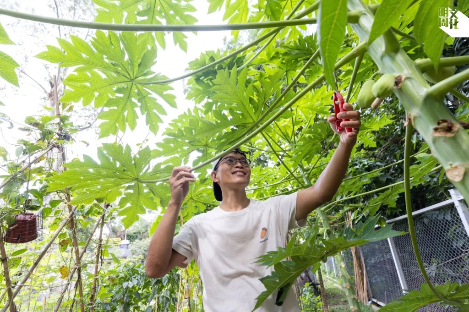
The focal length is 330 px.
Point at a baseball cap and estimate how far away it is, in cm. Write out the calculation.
Position in the image: (216, 184)
Opposite edges: (215, 198), (235, 148)
Size in pixels = sqrt((235 - 215)^2 + (198 - 148)^2) = 54 px
True size: about 25.8 cm
Depth = focal length * true size / size in pixels = 330 * 25.8 / 54 = 157.7 cm
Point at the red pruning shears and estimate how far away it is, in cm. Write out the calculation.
Position in the image: (339, 108)
Opposite edges: (334, 72), (343, 129)
Size in pixels = sqrt((343 - 334)^2 + (129 - 72)^2) = 58 px
True size: about 15.3 cm
Depth = focal length * true size / size in pixels = 330 * 15.3 / 58 = 87.1 cm
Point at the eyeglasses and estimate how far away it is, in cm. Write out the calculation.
Position in the image: (235, 161)
Opposite edges: (220, 161), (250, 161)
Size in pixels = 250 - 220 = 30 px
True size: about 12.8 cm
Depth = focal length * true size / size in pixels = 330 * 12.8 / 30 = 140.8 cm
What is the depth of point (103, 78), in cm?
109.0
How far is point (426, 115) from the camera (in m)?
0.566
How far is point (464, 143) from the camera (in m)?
0.538
